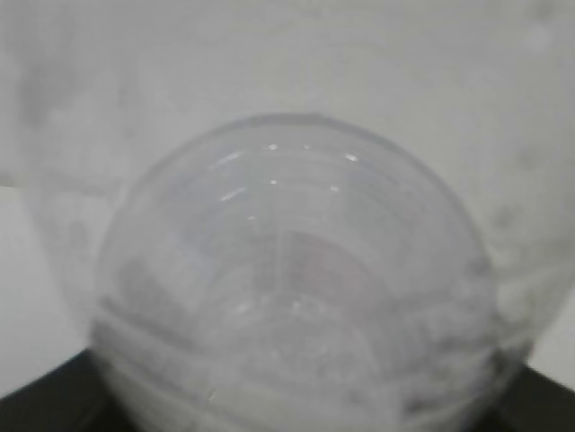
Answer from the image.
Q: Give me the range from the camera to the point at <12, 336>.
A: ~29.4 centimetres
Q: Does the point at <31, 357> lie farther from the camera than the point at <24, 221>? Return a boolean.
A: False
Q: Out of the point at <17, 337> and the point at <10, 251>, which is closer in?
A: The point at <17, 337>
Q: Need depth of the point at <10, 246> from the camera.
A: ~35.9 centimetres
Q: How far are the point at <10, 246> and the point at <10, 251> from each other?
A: ~0.7 centimetres
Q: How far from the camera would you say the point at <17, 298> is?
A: ~31.9 centimetres
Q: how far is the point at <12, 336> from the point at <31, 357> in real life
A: ~2.5 centimetres
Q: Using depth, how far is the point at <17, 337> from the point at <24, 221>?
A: ~12.3 centimetres
